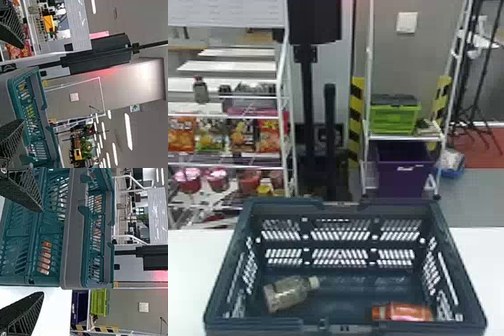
(1) If you stretched a string from the basket wall at pixel (73,231) straight to point (41,325), how long would it be in feet?
Solution: About 1.3 feet.
(2) Camera-to-point (150,301) range in feet?
Solution: About 6.6 feet.
(3) Please compare point (164,239) and point (133,278) and say which is nearer to the camera.
Solution: Point (164,239).
(4) Find the distance between the basket wall at pixel (73,231) and the camera. Answer in feet.
Solution: About 1.1 feet.
